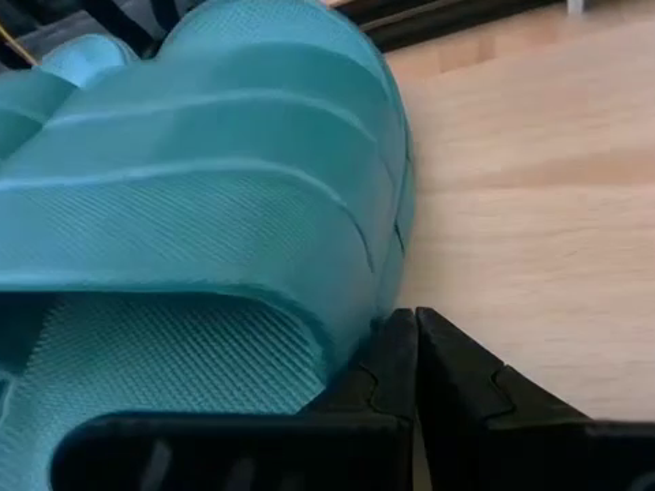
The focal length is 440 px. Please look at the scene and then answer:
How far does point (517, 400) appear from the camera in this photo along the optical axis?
59 mm

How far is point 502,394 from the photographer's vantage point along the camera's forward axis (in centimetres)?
6.1

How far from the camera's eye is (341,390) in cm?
6.4

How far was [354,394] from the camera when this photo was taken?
2.46 inches

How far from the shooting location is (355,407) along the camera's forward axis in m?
0.059

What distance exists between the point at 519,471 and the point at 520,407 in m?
0.013

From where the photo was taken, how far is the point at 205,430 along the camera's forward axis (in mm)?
35

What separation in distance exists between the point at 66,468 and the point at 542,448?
0.138ft

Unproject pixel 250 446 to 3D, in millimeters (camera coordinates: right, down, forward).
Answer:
(-6, 16, 35)

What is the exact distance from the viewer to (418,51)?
388mm

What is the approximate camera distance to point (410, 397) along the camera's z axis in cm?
6.3

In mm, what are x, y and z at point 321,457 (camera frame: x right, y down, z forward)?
(0, 17, 35)

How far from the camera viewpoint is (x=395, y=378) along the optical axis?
0.067 m

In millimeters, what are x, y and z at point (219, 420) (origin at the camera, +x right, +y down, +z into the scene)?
(-8, 14, 36)
